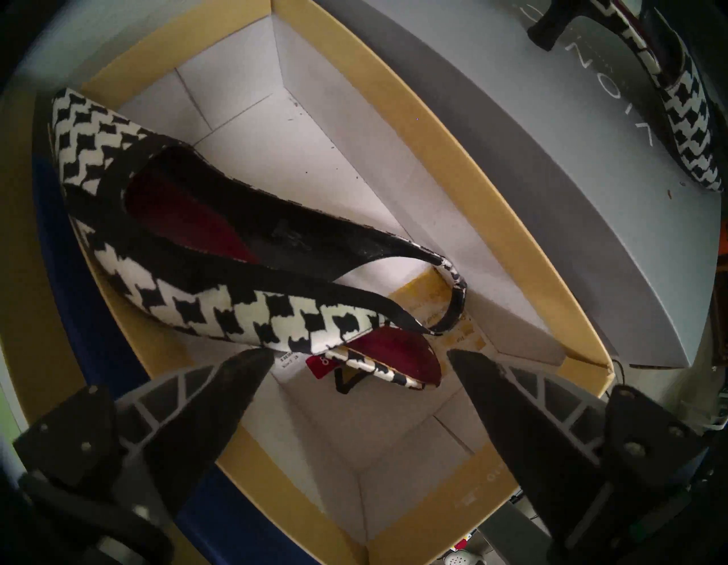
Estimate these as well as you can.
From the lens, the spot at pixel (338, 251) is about 16.0 cm away.
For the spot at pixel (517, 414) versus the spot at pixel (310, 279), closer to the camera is the spot at pixel (517, 414).
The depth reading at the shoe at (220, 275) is 9.5 cm.
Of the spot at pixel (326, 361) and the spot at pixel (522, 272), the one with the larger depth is the spot at pixel (326, 361).
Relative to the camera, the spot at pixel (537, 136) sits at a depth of 9.7 cm.
